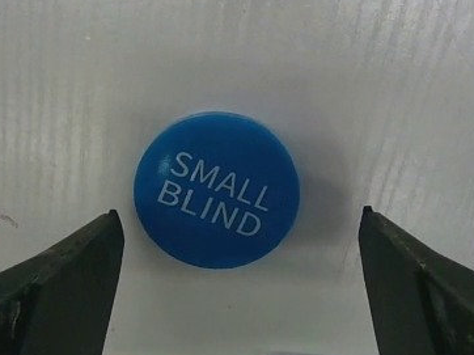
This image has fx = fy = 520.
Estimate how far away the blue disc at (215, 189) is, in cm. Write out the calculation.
Physical span ~ 4.9 cm
Opposite edges: (161, 135), (274, 248)
Span in the image = sqrt((274 - 161)**2 + (248 - 135)**2) = 160 px
Distance = focal length * physical span / span in the image = 520 * 4.9 / 160 = 15.9 cm
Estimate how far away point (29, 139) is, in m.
0.15
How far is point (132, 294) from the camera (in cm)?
17.1
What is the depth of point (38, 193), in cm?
15.9
